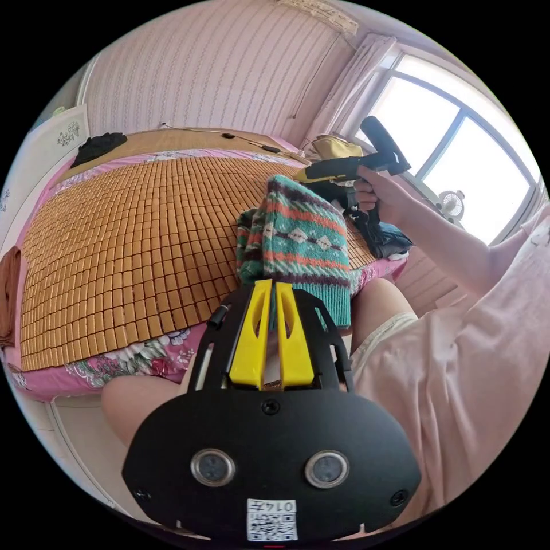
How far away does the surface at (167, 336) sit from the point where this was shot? 224 millimeters
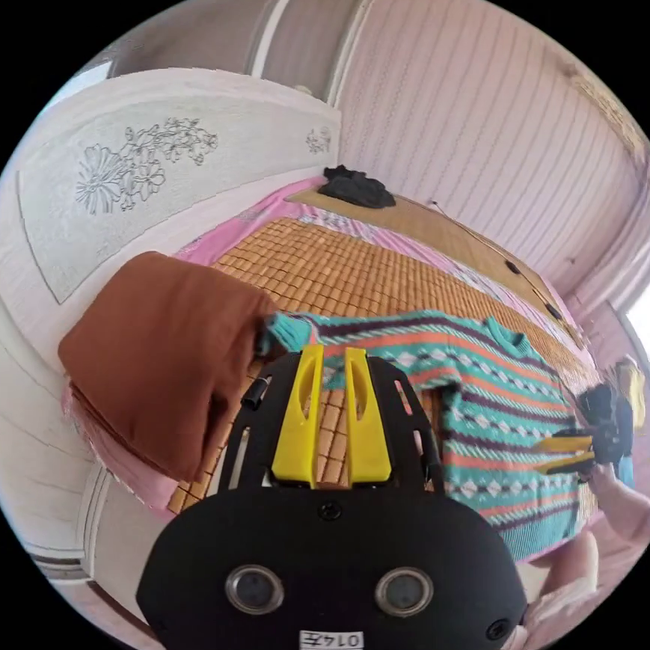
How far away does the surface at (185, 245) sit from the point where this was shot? 572 millimeters
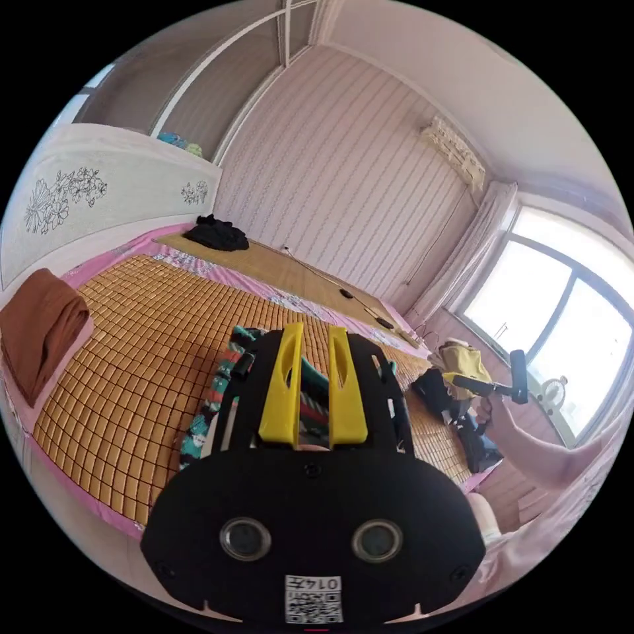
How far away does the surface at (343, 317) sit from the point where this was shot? 1085 millimeters
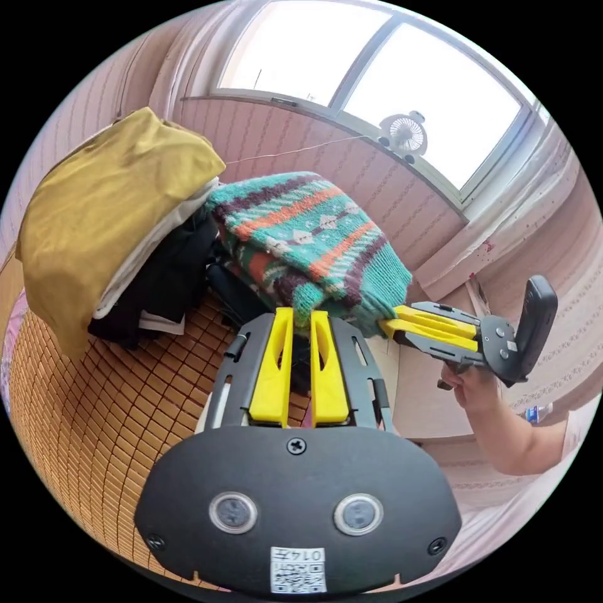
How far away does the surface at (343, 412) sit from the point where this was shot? 61 millimeters
